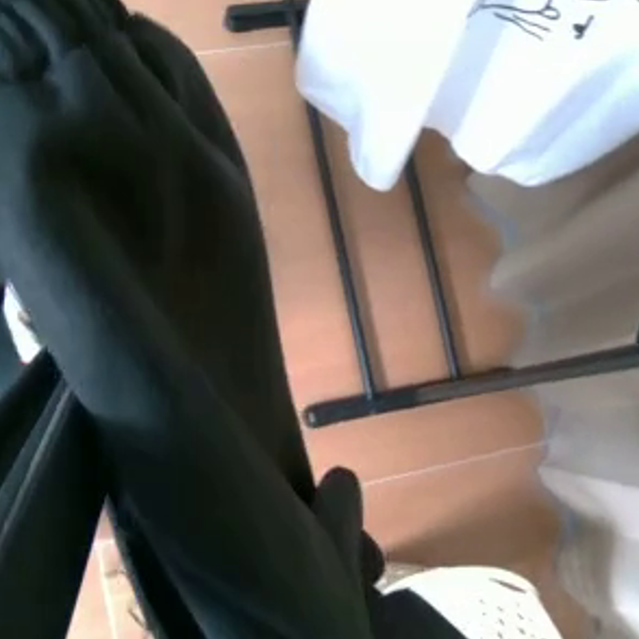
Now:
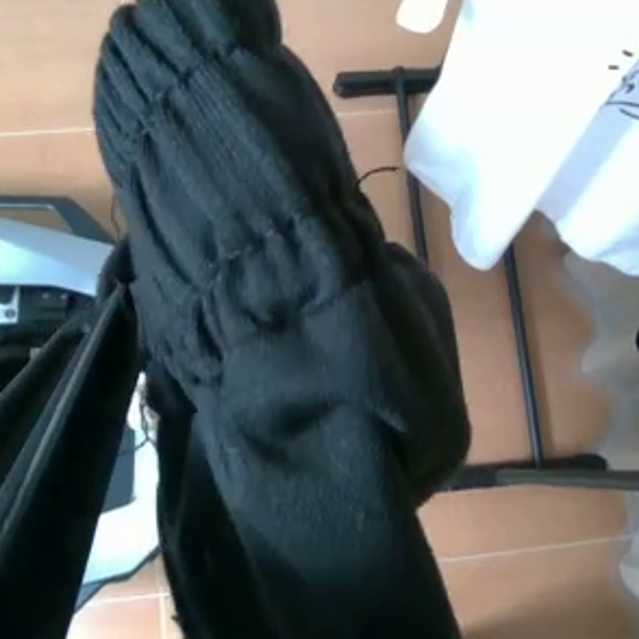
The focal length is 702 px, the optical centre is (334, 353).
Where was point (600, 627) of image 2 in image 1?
[526, 527]
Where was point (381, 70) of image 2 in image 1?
[271, 1]
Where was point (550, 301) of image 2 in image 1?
[455, 221]
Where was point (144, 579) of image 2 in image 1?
hidden
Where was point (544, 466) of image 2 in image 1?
[462, 380]
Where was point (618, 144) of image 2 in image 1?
[496, 49]
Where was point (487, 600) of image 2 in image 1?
[418, 517]
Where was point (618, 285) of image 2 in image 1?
[517, 198]
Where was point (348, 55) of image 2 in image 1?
out of view
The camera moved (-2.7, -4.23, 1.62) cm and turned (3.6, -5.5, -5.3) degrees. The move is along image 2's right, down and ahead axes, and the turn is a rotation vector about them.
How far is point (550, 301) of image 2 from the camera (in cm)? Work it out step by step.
Same point in image 1: (455, 221)
Lens distortion: small
Without the rotation = (455, 221) rotated by (-3.6, 5.5, 5.3) degrees = (534, 279)
Shift in y = 279 - 301 = -22 px
Pixels from centre = 279 - 353 = -74 px
Depth = (focal length * move down - pixels from centre * move ahead) / shift = (702 * (-4.23) - (-74) * 1.62) / (-22) = (-2969.46 - (-119.88)) / (-22) = -2849.58 / (-22) = 129.5 cm
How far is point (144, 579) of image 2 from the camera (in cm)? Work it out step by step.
Same point in image 1: hidden, so can't triangulate
Estimated depth ~ 113.0 cm
